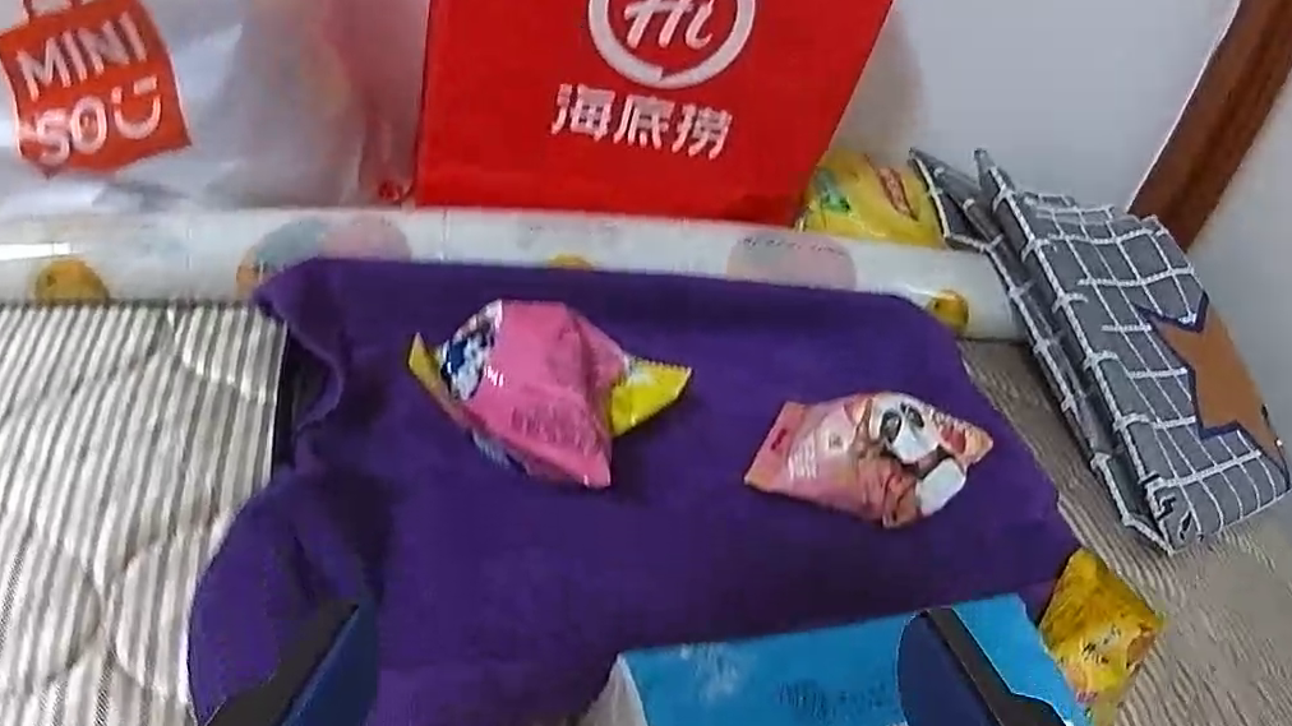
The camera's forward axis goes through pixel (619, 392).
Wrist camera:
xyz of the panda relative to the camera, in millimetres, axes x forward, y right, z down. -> (320, 96, 22)
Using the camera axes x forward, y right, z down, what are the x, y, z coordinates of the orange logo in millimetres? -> (271, -244, -144)
